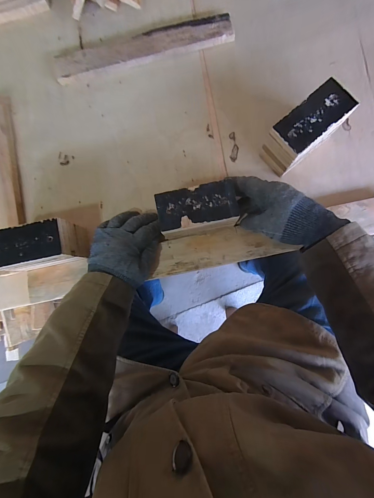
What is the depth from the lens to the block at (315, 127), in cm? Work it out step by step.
Edges: (264, 162), (348, 91)
Physical size across the view ≈ 18.2 cm
Size in pixels = √((348 - 264)² + (162 - 91)²) = 110 px
Focal length ≈ 240 px
Depth = focal length · physical size / size in pixels = 240 · 18.2 / 110 = 39.7 cm
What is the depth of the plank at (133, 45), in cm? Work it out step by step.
Edges: (54, 73), (232, 25)
Physical size across the view ≈ 36.0 cm
Size in pixels = √((232 - 54)² + (73 - 25)²) = 184 px
Depth = focal length · physical size / size in pixels = 240 · 36.0 / 184 = 47.0 cm
